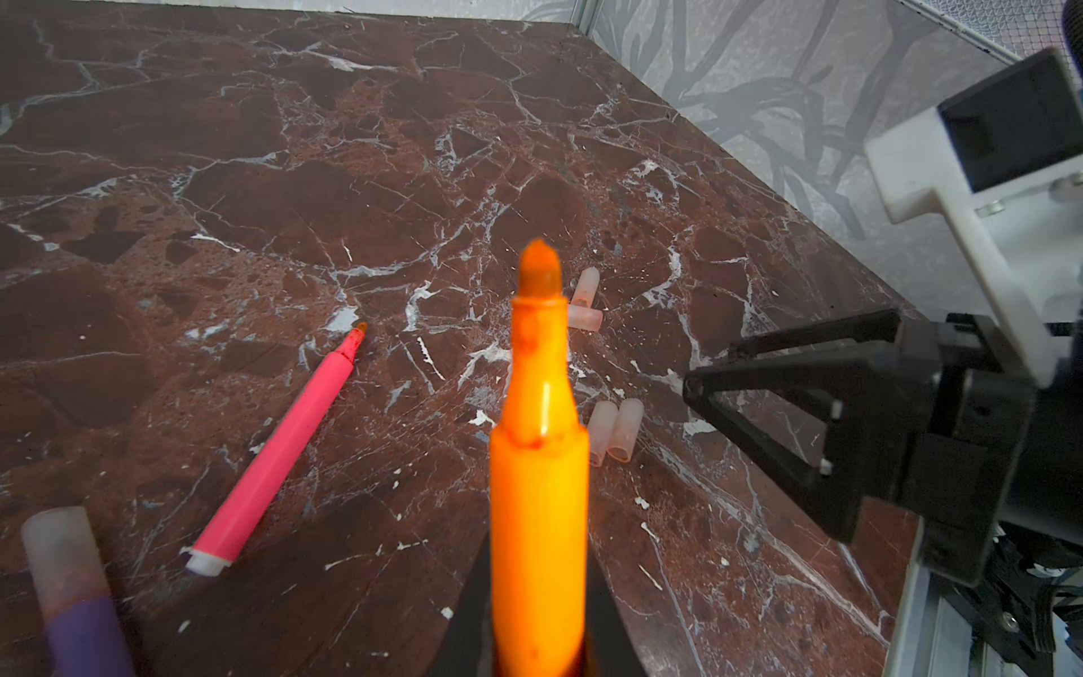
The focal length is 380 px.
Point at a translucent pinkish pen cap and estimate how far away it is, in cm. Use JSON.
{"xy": [629, 417], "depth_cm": 23.8}
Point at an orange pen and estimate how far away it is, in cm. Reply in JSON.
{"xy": [539, 447], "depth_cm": 5.6}
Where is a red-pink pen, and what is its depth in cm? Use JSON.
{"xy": [220, 544], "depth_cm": 14.8}
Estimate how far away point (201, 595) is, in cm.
14.9
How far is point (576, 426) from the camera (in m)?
0.059
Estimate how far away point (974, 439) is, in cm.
10.9
